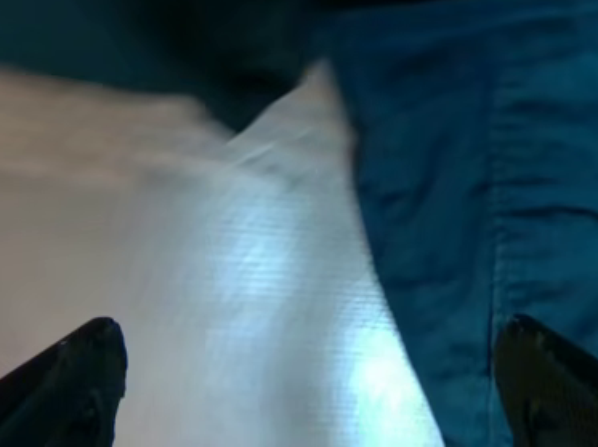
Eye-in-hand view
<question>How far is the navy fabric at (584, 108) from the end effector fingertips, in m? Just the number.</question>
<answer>0.168</answer>
